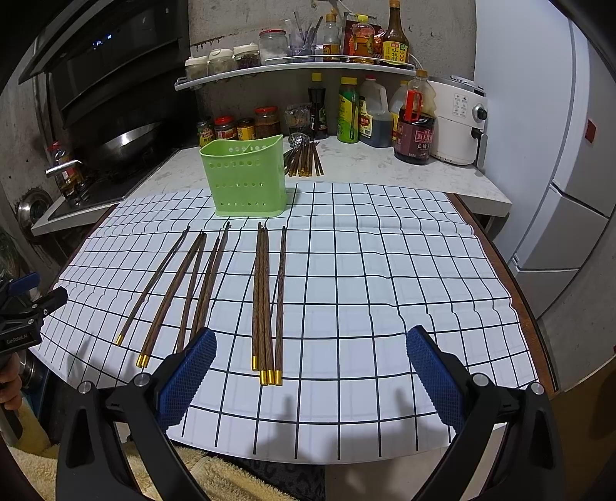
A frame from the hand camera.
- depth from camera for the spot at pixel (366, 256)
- roughly 0.350 meters
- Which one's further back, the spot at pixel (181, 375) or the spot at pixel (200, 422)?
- the spot at pixel (200, 422)
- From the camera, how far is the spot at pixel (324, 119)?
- roughly 0.733 meters
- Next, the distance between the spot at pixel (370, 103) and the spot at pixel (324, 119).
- roughly 0.178 meters
